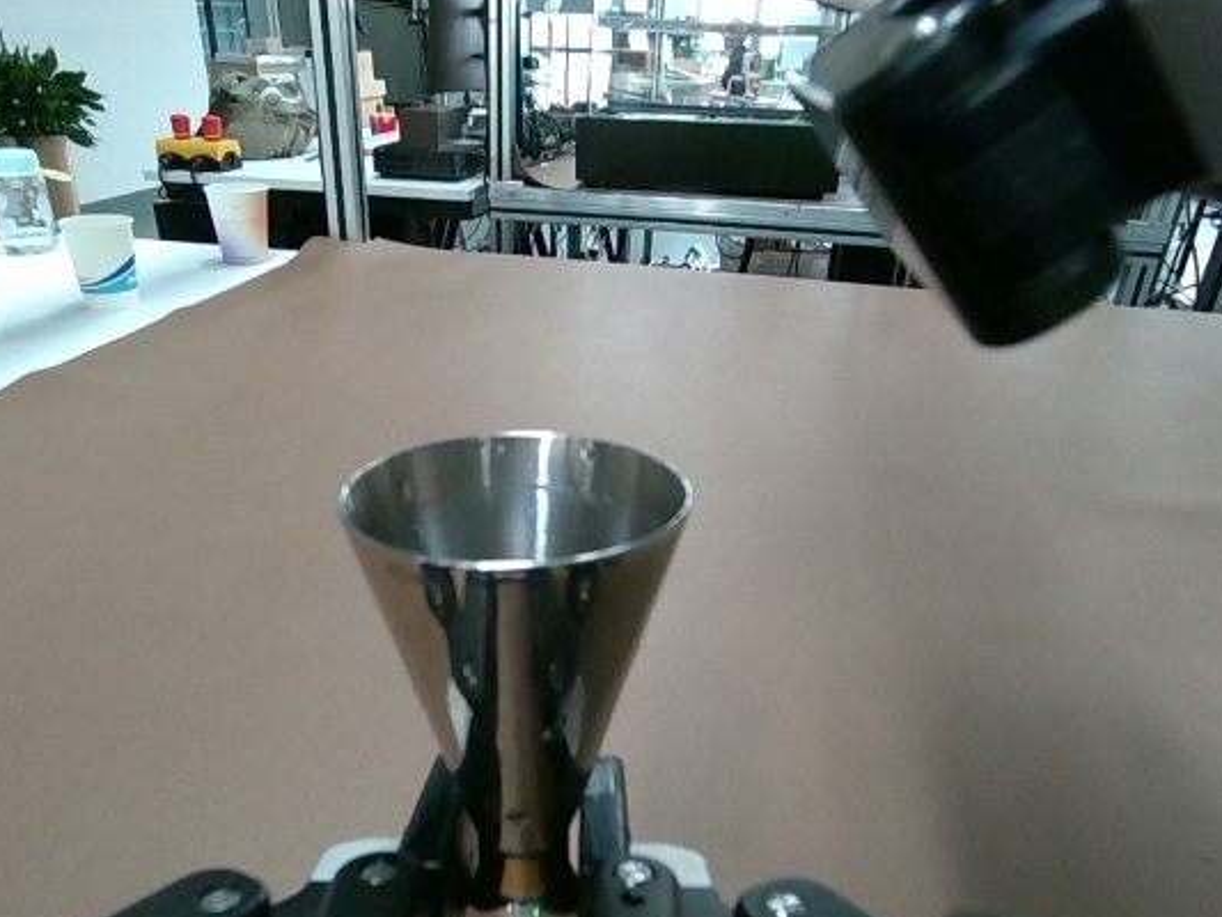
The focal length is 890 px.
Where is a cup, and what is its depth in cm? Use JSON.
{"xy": [99, 239], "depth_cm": 88.0}
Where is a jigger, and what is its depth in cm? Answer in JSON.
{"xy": [455, 514], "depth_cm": 12.9}
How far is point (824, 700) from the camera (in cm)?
37.6
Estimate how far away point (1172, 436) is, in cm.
65.6
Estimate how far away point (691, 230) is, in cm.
160.7
